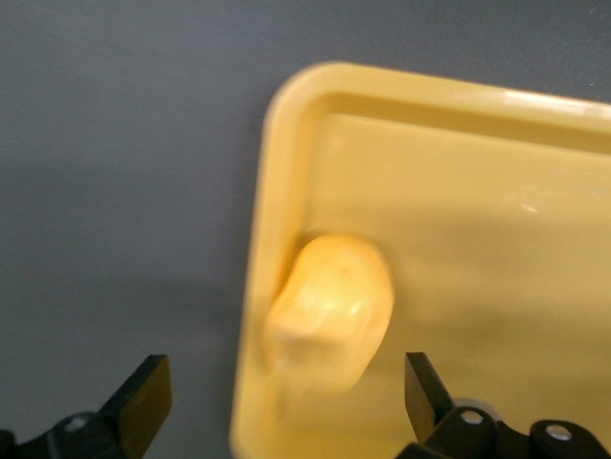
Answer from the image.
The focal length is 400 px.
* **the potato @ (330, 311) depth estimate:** 223 mm
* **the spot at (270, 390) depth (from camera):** 267 mm
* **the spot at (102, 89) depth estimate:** 234 mm
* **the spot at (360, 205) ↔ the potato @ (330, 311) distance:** 65 mm
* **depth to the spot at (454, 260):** 247 mm
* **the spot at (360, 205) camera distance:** 241 mm
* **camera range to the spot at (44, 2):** 224 mm
